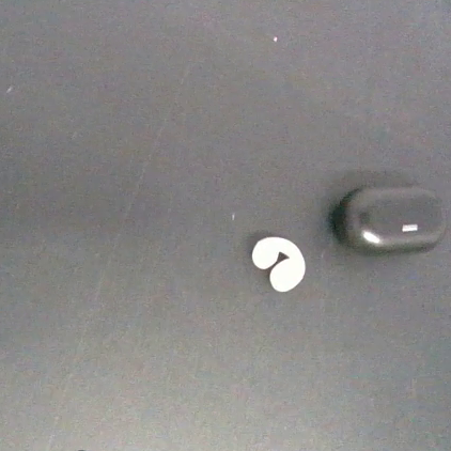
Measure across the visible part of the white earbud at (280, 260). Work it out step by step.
Real size ~ 2.9 cm
Edges: (263, 239), (298, 283)
Apparent size = sqrt((298 - 263)**2 + (283 - 239)**2) = 56 px
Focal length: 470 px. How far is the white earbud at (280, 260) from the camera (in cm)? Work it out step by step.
Distance from the camera = focal length * real size / apparent size = 470 * 2.9 / 56 = 24.3 cm
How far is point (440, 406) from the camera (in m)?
0.25
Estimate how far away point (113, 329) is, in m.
0.22
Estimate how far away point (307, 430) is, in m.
0.23
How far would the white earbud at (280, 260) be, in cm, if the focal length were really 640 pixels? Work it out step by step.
Distance from the camera = focal length * real size / apparent size = 640 * 2.9 / 56 = 33.1 cm
